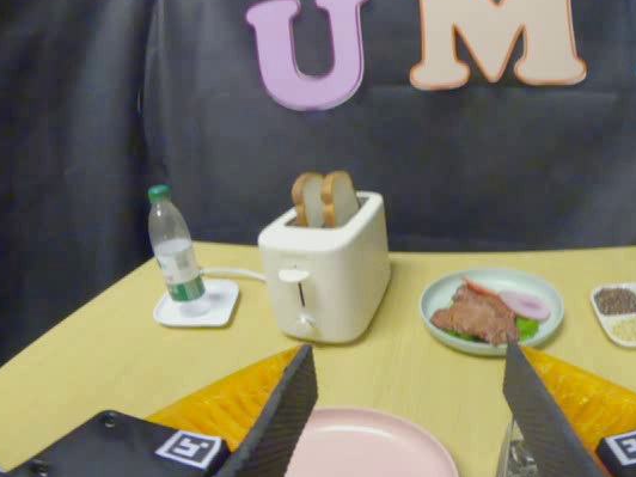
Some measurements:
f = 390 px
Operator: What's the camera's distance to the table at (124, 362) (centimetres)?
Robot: about 49.9 centimeters
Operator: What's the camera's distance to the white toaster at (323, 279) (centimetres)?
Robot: about 46.7 centimeters
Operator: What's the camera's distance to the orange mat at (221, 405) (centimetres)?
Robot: about 10.6 centimeters
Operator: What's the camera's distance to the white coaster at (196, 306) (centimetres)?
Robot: about 61.4 centimeters
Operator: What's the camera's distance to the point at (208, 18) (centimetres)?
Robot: about 80.8 centimeters
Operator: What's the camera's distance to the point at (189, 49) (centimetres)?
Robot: about 86.0 centimeters
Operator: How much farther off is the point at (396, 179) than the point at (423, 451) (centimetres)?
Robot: about 48.0 centimeters
